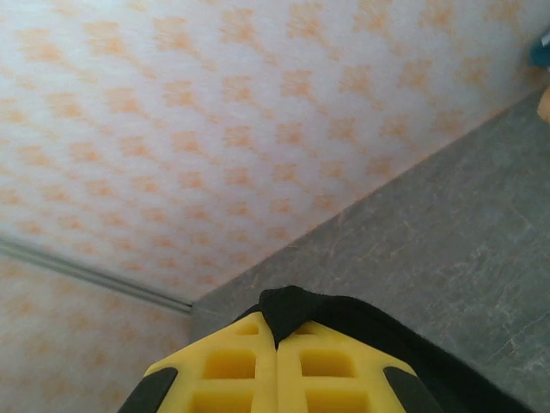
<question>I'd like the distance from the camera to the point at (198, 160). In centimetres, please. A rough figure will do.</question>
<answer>63 centimetres, roughly.</answer>
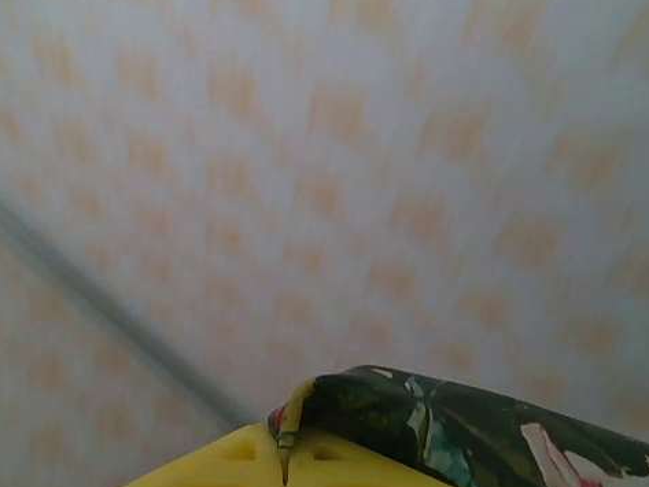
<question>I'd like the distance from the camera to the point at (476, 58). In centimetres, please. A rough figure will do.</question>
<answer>38 centimetres, roughly.</answer>
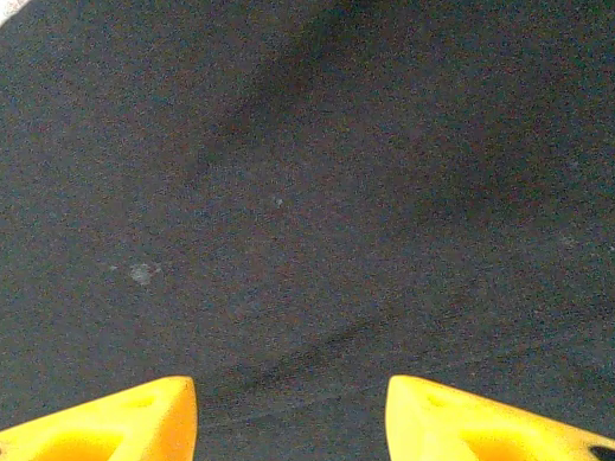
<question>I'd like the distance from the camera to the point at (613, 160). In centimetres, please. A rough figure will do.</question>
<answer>11 centimetres, roughly.</answer>
